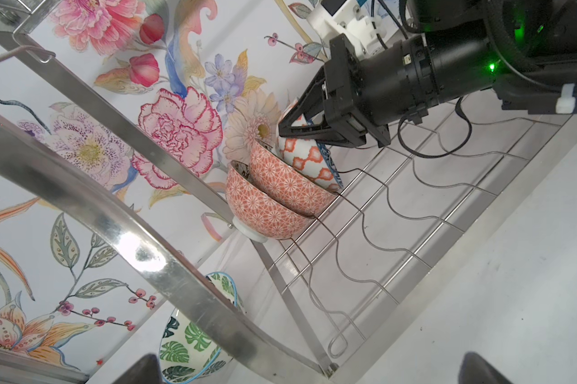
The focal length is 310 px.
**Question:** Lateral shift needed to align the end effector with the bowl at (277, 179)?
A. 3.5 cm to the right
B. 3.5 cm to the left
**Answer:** B

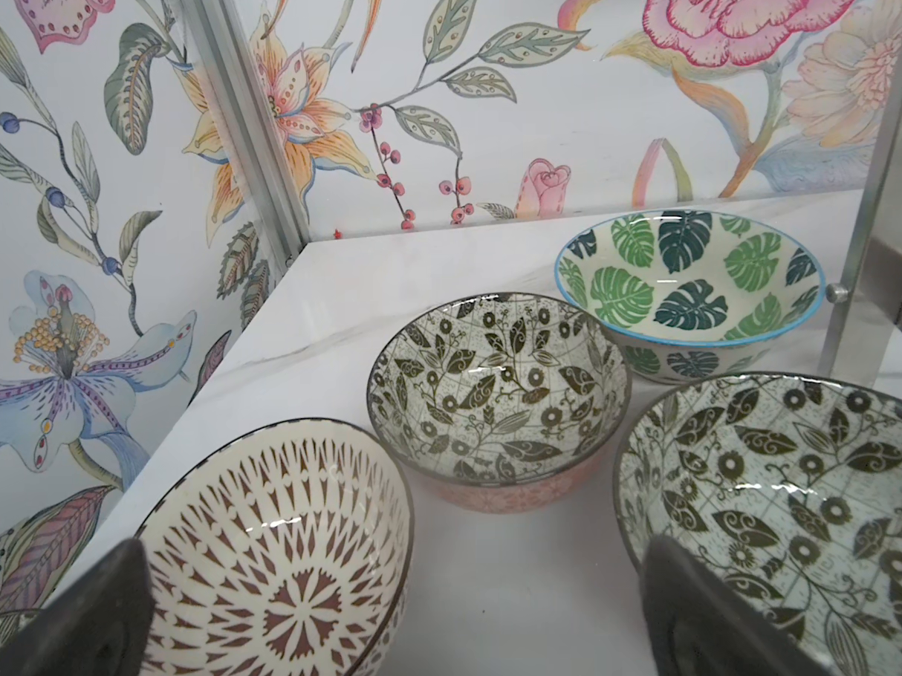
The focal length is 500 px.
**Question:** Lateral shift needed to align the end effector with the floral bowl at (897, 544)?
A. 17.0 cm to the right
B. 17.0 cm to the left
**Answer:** A

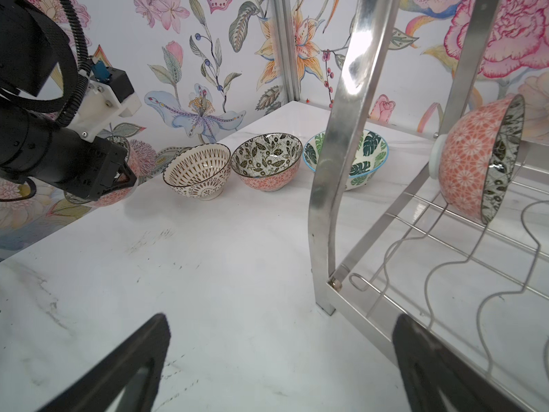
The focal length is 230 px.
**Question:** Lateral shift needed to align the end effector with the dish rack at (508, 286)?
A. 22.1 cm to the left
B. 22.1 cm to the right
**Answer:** B

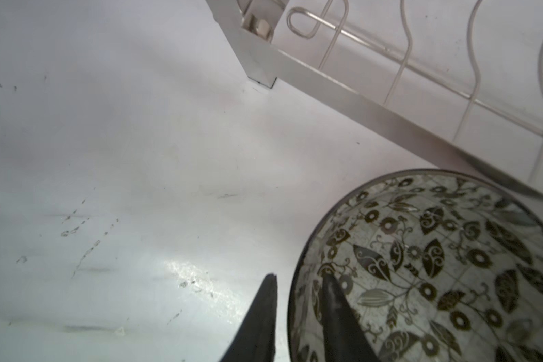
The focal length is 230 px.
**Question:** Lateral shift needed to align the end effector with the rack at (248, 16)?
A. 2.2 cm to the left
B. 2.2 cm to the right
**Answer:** A

